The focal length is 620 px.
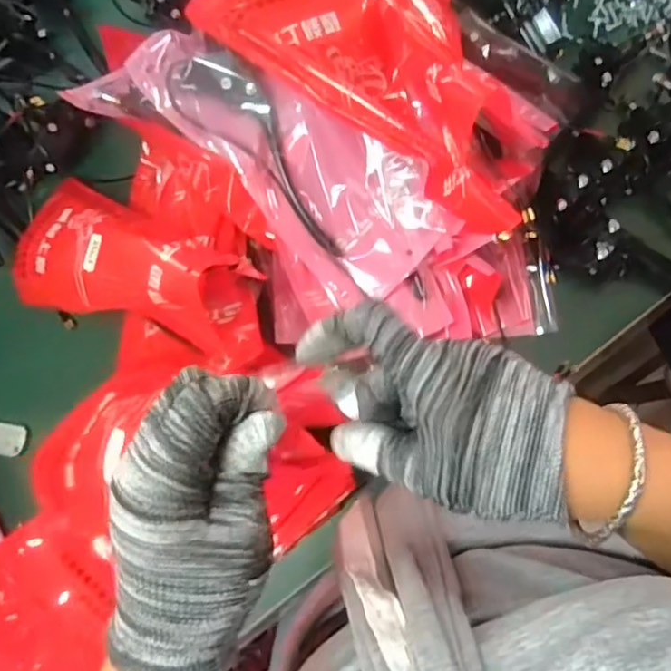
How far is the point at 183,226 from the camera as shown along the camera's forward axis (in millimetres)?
576

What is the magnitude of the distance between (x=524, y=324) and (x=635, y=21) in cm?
37.3

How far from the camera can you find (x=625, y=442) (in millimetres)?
270

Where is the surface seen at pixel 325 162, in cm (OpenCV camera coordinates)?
(-0.7, -15.4, 54.4)

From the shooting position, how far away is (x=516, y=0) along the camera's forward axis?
617 mm

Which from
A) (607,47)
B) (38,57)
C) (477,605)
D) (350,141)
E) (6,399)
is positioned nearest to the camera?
(477,605)

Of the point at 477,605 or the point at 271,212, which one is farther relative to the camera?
the point at 271,212

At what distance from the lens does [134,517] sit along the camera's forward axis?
267 mm

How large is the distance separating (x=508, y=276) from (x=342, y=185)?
190mm

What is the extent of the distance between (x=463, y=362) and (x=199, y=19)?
396mm

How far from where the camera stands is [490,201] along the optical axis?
1.546 ft

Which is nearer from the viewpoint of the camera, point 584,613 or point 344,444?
point 584,613

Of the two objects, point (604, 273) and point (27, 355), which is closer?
point (604, 273)

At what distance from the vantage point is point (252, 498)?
281 millimetres

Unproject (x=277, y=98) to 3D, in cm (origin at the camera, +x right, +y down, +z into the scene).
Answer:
(-4.7, -20.5, 52.9)

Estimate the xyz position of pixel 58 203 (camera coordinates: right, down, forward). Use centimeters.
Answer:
(-25.8, -12.8, 62.3)

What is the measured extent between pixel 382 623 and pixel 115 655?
11.2cm

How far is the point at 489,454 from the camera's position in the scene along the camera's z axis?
0.846ft

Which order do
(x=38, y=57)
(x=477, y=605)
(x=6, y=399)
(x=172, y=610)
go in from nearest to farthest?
(x=172, y=610)
(x=477, y=605)
(x=38, y=57)
(x=6, y=399)

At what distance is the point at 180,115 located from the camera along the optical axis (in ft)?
1.81

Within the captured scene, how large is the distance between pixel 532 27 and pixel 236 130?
347 mm

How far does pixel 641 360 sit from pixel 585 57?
0.68 metres

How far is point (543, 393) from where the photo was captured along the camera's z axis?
10.67 inches
